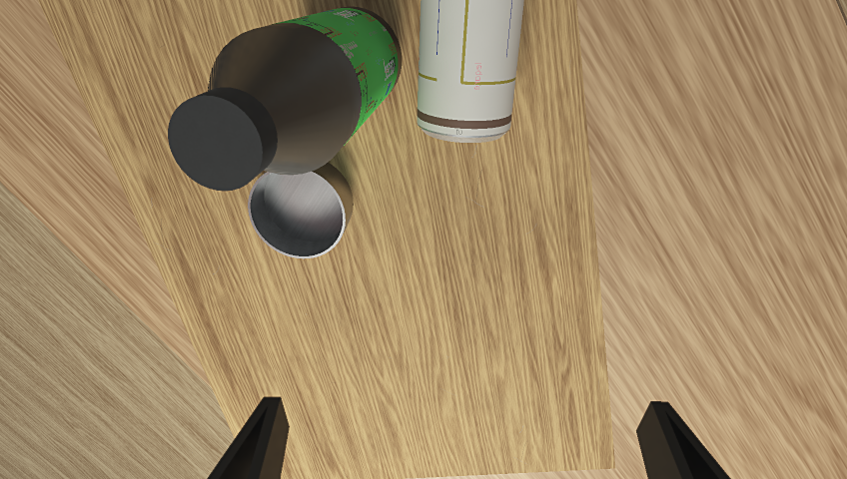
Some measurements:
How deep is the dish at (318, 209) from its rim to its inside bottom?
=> 2.2 cm.
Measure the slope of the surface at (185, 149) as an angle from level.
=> 0°.
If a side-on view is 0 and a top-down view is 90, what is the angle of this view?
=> 63°.
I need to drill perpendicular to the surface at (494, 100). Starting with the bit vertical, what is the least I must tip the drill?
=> 38°.
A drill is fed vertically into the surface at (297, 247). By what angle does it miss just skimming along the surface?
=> 1°.
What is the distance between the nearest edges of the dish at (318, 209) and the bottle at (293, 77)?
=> 3.8 cm.
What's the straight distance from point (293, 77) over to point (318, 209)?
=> 18.8 cm.
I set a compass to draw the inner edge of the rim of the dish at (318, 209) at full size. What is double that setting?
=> 6.1 cm.
